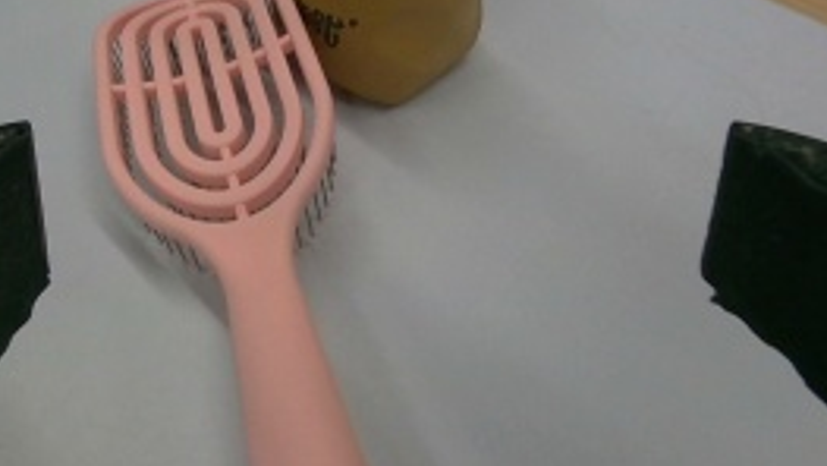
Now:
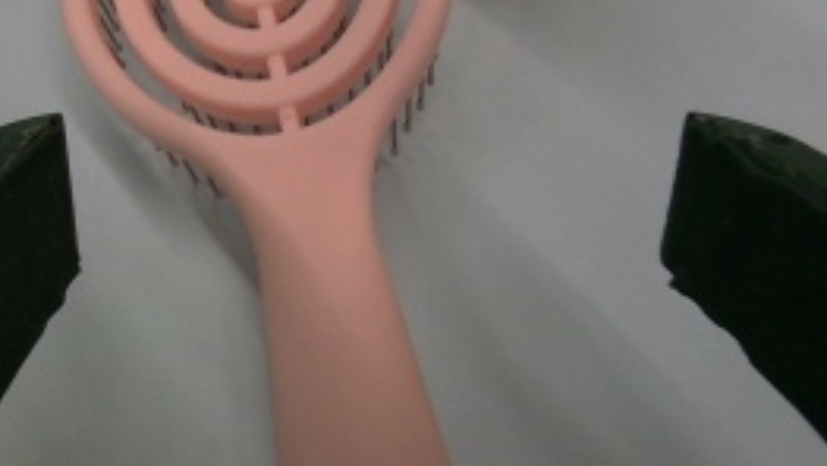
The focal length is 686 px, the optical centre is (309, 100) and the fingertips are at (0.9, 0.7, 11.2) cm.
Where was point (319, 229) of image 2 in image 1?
[260, 274]
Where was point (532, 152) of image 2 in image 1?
[404, 231]
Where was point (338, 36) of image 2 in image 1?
[269, 160]
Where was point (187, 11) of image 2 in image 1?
[177, 152]
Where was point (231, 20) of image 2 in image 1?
[204, 156]
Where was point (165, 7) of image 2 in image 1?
[162, 152]
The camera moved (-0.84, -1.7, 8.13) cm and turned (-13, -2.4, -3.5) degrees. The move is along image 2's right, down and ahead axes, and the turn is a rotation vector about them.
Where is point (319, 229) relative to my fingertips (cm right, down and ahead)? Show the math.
In image 1: (260, 274)
Lens distortion: small
Without the rotation = (260, 274) rotated by (13, 2.4, 3.5) degrees = (284, 112)
Parallax in y = 112 − 229 = -117 px
Pixels from centre = 112 − 100 = 12 px
Depth = (focal length × move down − pixels from centre × move ahead) / parallax = (686 × (-1.7) − 12 × 8.13) / (-117) = (-1166.2 − 97.56) / (-117) = -1263.76 / (-117) = 10.8 cm
Right of the camera = (x − centre x) × depth / focal length = (319 − 309) × 10.8 / 686 = 0.2 cm
Down from the camera = (y − centre y) × depth / focal length = (229 − 100) × 10.8 / 686 = 2.0 cm
Offset = (right, down, depth) − fingertips = (0.2, 2.0, 10.8) − (0.9, 0.7, 11.2) = (-0.7, 1.3, -0.4) cm
Between the fingers? maybe
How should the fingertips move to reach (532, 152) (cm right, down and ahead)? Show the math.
In image 1: (404, 231)
Lens distortion: small
Without the rotation = (404, 231) rotated by (13, 2.4, 3.5) degrees = (428, 81)
Parallax in x = 428 − 532 = -104 px
Pixels from centre = 428 − 309 = 119 px
Depth = (focal length × move right − pixels from centre × move ahead) / parallax = (686 × (-0.84) − 119 × 8.13) / (-104) = (-576.24 − 967.47) / (-104) = -1543.71 / (-104) = 14.8 cm
Right of the camera = (x − centre x) × depth / focal length = (532 − 309) × 14.8 / 686 = 4.8 cm
Down from the camera = (y − centre y) × depth / focal length = (152 − 100) × 14.8 / 686 = 1.1 cm
Offset = (right, down, depth) − fingertips = (4.8, 1.1, 14.8) − (0.9, 0.7, 11.2) = (3.9, 0.4, 3.6) cm
Between the fingers? no
